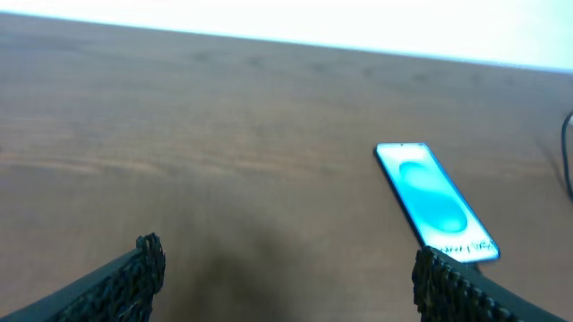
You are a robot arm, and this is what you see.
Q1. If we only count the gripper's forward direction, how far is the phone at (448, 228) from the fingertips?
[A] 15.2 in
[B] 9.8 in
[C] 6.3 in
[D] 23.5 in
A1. C

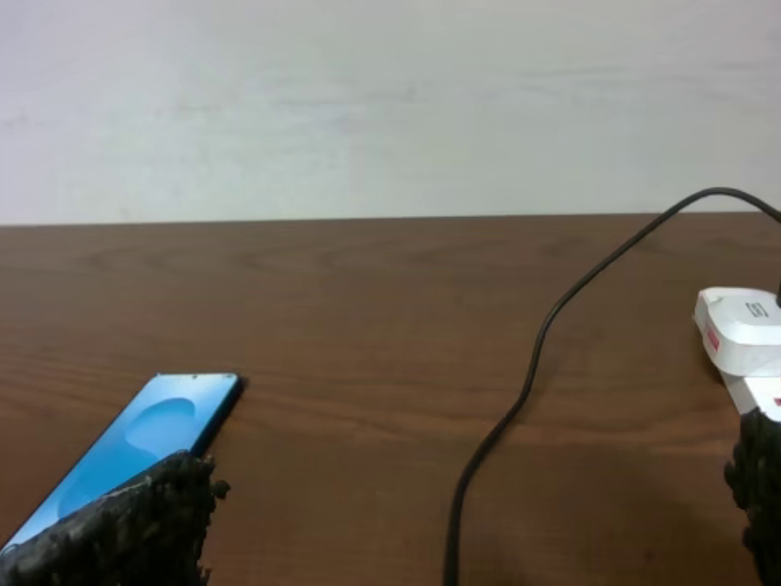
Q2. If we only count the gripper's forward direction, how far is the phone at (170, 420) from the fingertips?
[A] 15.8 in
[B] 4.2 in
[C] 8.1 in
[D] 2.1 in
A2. C

